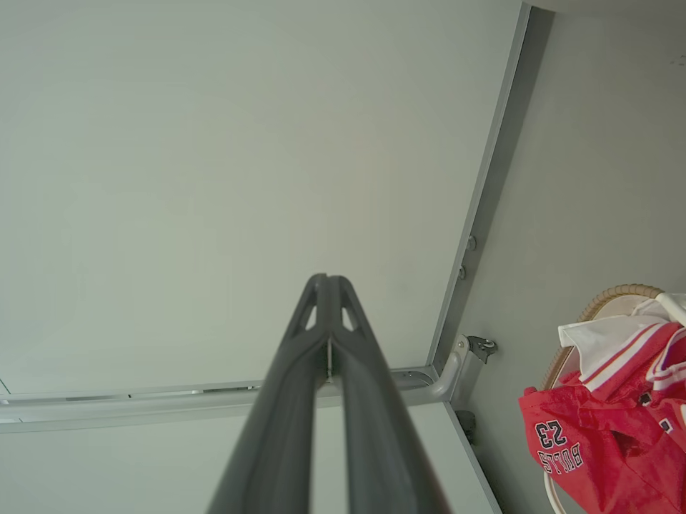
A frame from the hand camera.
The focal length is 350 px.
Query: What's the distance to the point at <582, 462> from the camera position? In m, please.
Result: 0.423 m
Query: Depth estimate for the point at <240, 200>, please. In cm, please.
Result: 72.0 cm
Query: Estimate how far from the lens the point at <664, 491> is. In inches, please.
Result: 13.5 in
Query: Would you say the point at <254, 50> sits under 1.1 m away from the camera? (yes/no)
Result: yes
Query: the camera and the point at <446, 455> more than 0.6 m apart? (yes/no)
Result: yes
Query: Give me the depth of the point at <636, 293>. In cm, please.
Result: 36.1 cm
